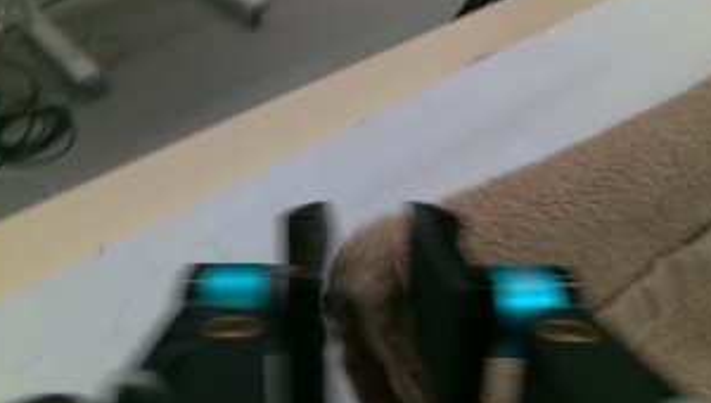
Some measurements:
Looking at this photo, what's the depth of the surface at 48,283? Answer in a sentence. The depth is 27.7 centimetres.
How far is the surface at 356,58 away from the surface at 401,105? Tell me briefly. Around 118.0 centimetres, point to point.
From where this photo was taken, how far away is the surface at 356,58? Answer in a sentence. That's 152.0 centimetres.
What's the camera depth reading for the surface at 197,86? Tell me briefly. 142.5 centimetres.
